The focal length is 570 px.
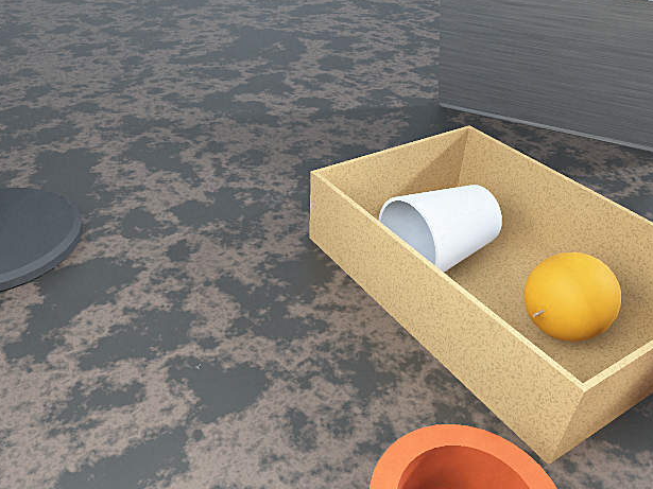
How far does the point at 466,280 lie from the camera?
1.721 feet

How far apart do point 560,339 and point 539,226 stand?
0.147m

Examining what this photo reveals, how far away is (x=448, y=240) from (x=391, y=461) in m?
0.211

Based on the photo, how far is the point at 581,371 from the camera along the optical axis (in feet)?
1.444

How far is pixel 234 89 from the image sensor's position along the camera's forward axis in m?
0.880

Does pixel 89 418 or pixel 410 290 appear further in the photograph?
pixel 410 290

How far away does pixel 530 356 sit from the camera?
0.361m

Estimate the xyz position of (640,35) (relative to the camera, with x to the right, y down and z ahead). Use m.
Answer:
(0.338, -0.225, 0.636)

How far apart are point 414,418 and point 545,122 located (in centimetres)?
53.8

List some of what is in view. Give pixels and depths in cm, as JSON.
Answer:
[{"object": "laptop", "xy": [586, 59], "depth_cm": 68.8}, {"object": "cup", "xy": [447, 220], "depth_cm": 47.8}]

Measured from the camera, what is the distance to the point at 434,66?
0.991m

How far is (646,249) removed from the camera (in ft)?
1.601

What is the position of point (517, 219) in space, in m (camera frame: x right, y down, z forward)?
(0.197, -0.026, 0.598)

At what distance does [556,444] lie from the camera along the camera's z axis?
36.4 cm

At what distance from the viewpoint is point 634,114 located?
0.720 m

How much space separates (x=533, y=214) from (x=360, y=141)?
0.852 ft
